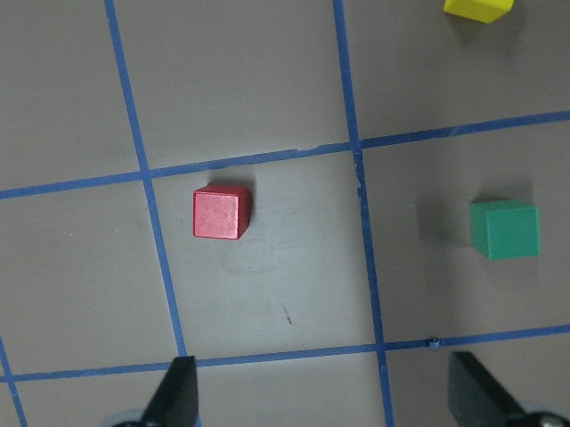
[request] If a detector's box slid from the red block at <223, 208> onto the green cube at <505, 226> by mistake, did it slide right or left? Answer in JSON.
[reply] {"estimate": "right"}
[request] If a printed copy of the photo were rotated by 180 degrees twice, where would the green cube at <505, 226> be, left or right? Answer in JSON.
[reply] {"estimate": "right"}
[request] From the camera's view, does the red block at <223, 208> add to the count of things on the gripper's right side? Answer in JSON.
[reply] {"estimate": "no"}
